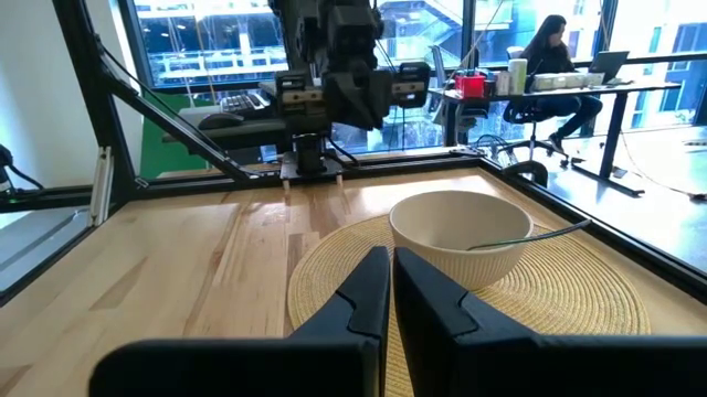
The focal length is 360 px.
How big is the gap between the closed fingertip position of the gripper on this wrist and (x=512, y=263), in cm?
24.9

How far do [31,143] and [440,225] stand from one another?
147.42 inches

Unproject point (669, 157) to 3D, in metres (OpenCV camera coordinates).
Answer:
(2.991, -0.410, 3.423)

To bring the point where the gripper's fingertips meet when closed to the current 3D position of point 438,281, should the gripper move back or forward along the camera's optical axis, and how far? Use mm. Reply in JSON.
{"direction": "back", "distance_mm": 29}

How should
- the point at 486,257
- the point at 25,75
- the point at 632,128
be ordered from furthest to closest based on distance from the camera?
1. the point at 632,128
2. the point at 25,75
3. the point at 486,257

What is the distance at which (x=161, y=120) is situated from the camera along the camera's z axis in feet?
2.168

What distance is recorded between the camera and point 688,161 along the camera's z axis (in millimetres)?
3302

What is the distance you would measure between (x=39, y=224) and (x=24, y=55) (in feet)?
10.140

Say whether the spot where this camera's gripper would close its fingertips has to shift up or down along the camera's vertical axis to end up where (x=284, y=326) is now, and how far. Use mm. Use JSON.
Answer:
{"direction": "down", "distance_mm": 104}

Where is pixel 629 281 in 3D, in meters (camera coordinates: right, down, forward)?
(0.288, 0.088, 0.379)

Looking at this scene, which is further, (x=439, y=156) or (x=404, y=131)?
(x=404, y=131)

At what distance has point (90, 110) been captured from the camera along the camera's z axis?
0.618m

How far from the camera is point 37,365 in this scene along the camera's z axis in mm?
313

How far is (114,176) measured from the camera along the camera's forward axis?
25.89 inches

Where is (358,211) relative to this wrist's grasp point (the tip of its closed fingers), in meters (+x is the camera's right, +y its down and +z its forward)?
(-0.012, 0.001, 0.481)

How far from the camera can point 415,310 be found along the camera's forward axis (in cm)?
7.7

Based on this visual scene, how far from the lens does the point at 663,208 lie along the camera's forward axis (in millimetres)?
2598

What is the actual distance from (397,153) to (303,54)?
1.279ft

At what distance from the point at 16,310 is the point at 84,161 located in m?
3.356

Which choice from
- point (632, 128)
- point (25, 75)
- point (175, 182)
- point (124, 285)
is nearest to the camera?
point (124, 285)

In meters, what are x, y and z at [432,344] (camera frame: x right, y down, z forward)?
(0.014, 0.027, 0.067)

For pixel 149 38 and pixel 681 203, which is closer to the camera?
pixel 681 203

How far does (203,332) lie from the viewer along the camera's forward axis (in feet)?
1.128

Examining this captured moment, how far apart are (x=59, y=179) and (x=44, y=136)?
37.1 cm

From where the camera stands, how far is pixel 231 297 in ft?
1.292

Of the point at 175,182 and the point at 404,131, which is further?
the point at 404,131

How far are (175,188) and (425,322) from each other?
72.9 centimetres
